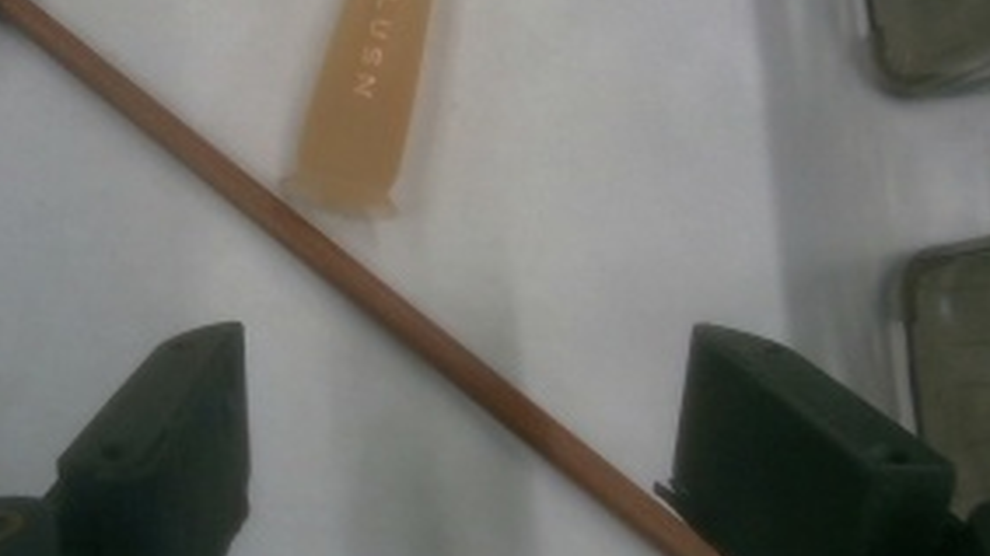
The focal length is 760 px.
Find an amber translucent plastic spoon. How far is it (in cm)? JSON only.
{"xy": [355, 124], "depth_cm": 12.9}
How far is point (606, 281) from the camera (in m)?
0.149
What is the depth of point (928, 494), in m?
0.065
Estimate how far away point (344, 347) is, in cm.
14.3
